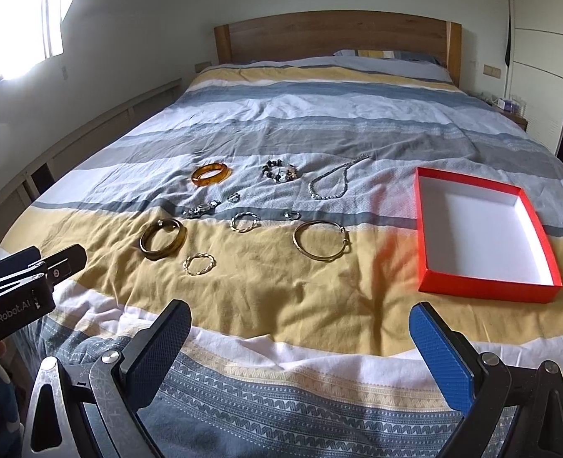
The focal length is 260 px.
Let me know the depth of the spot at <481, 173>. 14.9 inches.
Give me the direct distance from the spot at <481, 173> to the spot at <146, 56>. 85.7 inches.
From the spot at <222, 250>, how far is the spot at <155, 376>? 9.7 inches.
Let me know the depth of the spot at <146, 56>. 57.2 inches.
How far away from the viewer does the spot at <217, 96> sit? 45.0 inches.
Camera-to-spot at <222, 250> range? 12.4 inches.
